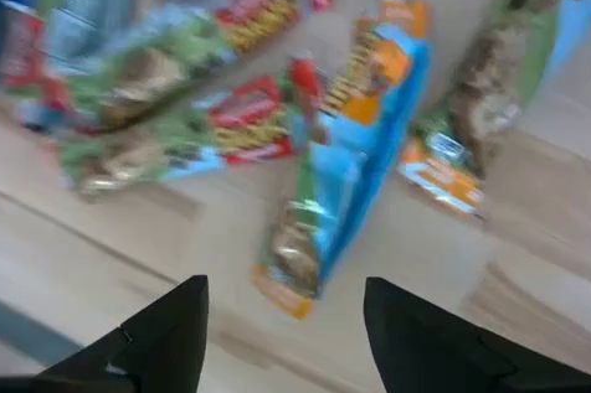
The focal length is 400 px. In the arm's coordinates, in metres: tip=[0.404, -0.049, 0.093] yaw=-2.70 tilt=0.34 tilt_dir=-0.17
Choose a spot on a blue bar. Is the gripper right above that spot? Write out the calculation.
Blue bar: at (340, 201)
Going straight down, the gripper lands at: (315, 247)
Error right in the image ≈ 0.010 m
Error up in the image ≈ 0.019 m
Image right, in the arm's axes = (cos(yaw), sin(yaw)) = (cos(-2.70), sin(-2.70)) = (-0.904, -0.427)
Image up, in the arm's axes = (-sin(yaw), cos(yaw)) = (0.427, -0.904)
Move = error right × image right + error up × image up = 0.010 × (-0.904, -0.427) + 0.019 × (0.427, -0.904) = (-0.001, -0.021) m
Target = tip + move = (0.404, -0.049) + (-0.001, -0.021) = (0.403, -0.070) m
Length of the move = √((-0.001)² + (-0.021)²) = 0.021 m
Lined up (within 0.02 m)? 0.021 ≥ 0.02, so no
